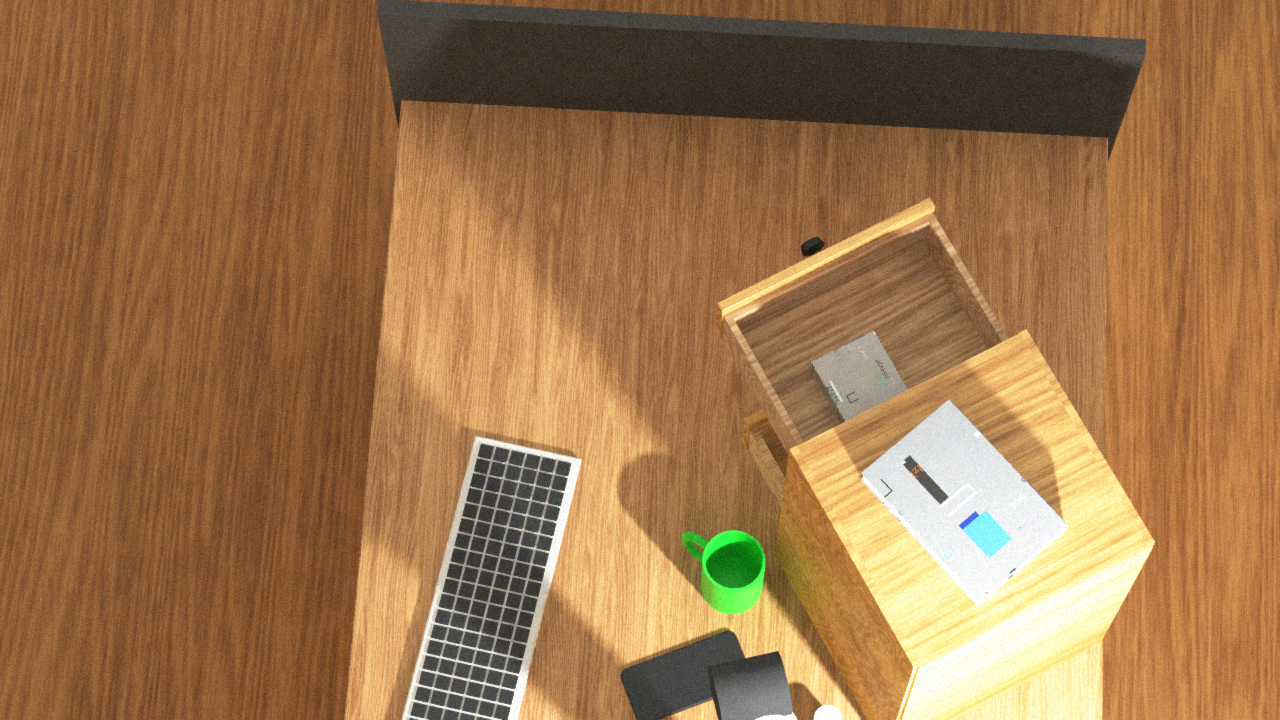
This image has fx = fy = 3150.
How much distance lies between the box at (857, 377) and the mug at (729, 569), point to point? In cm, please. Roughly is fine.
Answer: 38
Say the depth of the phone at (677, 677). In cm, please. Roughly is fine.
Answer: 366
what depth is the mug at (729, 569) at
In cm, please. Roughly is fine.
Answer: 371
